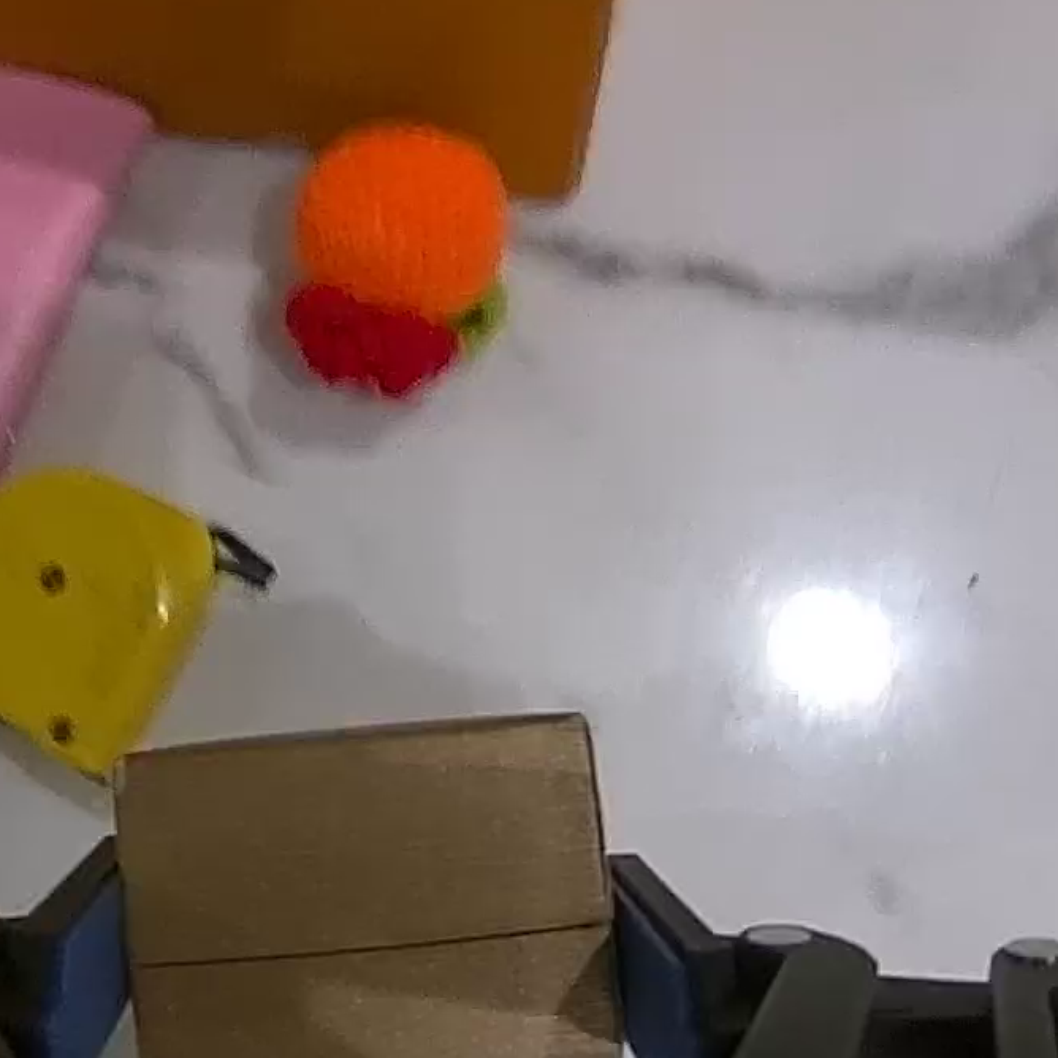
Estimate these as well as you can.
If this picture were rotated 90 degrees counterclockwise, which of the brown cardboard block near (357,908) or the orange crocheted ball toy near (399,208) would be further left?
the orange crocheted ball toy

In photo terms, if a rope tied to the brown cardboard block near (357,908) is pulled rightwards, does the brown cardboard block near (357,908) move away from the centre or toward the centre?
toward the centre

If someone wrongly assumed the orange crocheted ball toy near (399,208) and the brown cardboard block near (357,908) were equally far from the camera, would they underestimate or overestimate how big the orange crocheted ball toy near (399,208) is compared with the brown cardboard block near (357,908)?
underestimate

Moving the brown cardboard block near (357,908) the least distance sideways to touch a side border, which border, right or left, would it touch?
left

